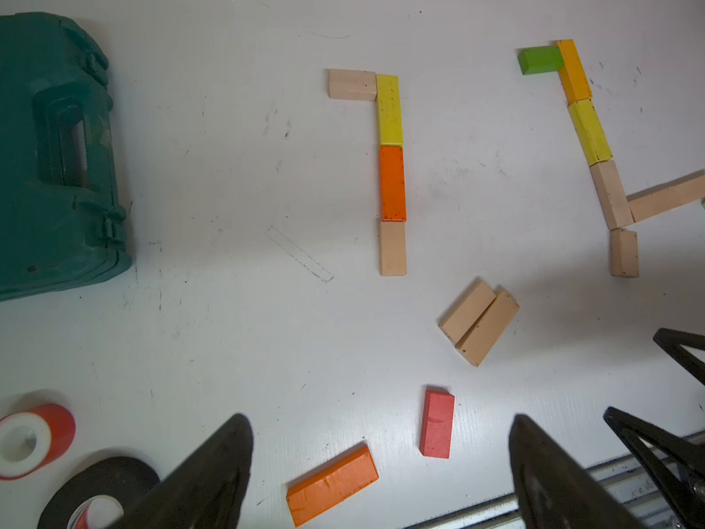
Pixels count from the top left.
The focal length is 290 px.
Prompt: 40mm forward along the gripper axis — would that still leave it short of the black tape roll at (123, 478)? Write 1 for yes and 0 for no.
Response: 1

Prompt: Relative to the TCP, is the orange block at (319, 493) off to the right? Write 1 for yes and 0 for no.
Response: 0

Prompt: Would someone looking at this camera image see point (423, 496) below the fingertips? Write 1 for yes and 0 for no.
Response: 1

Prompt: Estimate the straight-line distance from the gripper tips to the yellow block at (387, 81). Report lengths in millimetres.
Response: 384

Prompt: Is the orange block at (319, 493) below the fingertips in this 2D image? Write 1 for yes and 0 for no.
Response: 1

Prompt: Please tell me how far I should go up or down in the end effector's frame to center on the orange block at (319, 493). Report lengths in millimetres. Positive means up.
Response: -231

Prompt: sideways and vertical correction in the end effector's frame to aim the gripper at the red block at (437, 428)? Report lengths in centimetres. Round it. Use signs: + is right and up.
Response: (6, -20)

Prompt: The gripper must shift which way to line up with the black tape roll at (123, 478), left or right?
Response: left

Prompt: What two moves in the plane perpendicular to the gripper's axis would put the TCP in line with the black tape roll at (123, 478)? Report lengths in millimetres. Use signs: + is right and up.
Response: (-227, -187)

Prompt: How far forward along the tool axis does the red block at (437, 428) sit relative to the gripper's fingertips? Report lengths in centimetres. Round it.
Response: 14

